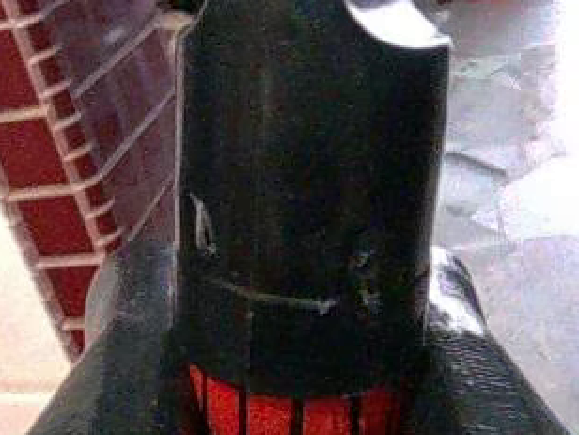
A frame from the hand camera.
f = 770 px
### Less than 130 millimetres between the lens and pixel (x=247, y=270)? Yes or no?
yes

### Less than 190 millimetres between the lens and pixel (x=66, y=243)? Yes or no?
no

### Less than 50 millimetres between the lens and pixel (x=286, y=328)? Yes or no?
no

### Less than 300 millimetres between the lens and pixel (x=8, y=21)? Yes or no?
no

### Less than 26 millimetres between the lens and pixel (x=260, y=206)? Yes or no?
no

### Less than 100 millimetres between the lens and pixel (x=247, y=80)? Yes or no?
yes

